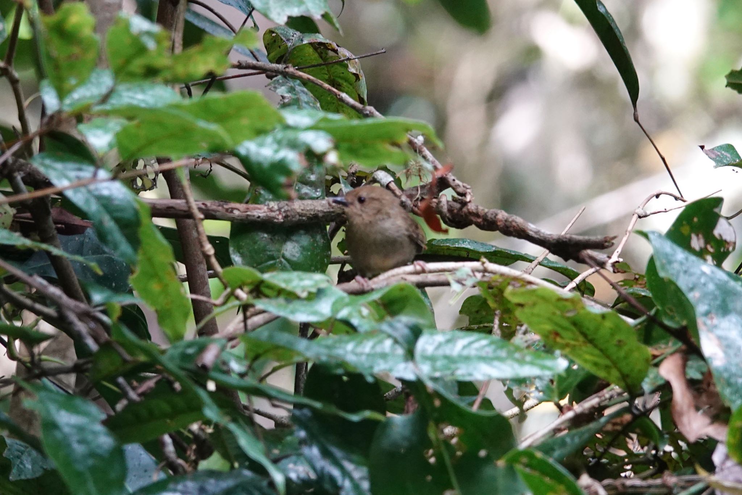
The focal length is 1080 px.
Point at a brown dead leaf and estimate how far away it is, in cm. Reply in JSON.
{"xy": [687, 403], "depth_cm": 75.2}
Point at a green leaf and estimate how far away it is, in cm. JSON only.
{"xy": [426, 355], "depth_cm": 70.8}
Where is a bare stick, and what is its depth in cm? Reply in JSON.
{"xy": [574, 414], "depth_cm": 79.5}
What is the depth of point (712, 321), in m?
0.755
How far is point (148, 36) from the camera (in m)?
0.654
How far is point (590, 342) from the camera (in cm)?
77.4
